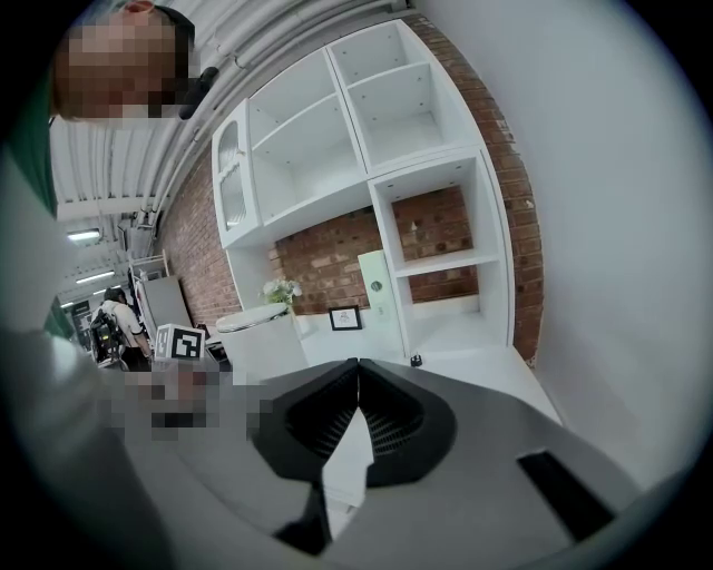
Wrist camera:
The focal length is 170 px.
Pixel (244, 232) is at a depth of 56.0 cm.
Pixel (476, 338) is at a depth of 43.1 cm.
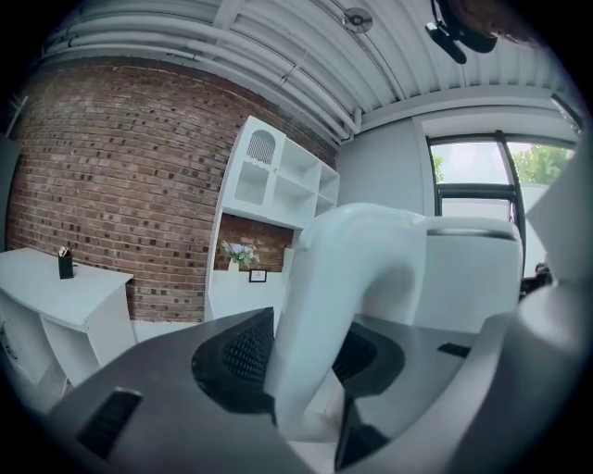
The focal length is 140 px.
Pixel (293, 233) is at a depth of 144.9 cm.
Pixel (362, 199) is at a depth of 150.1 cm.
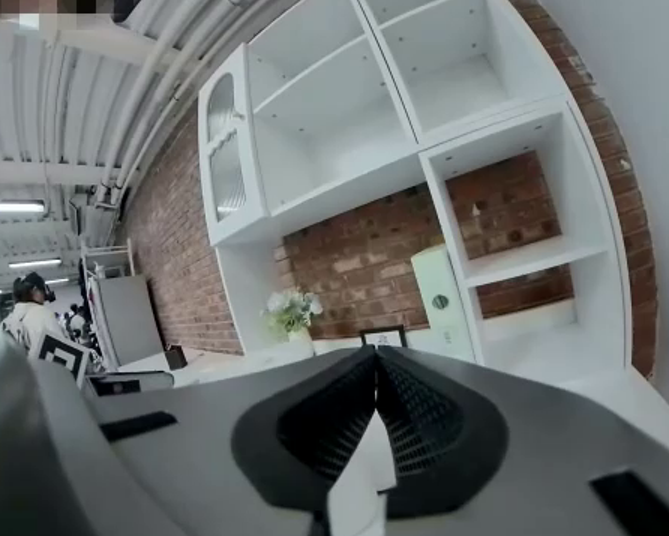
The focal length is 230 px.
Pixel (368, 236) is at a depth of 78.6 cm.
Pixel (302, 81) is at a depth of 48.5 cm.
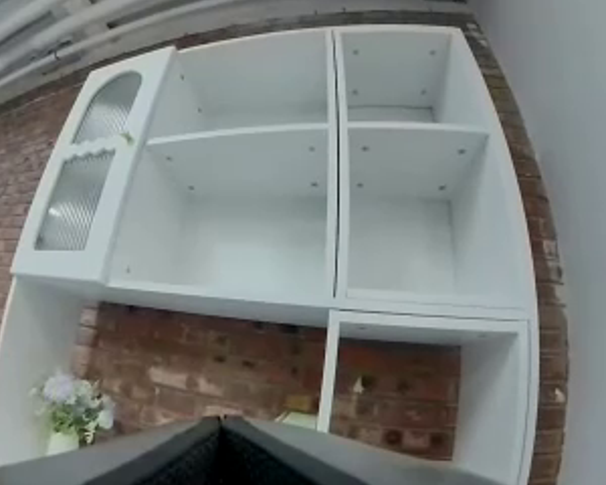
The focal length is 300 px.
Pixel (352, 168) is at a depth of 66.0 cm.
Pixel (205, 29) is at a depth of 129.4 cm.
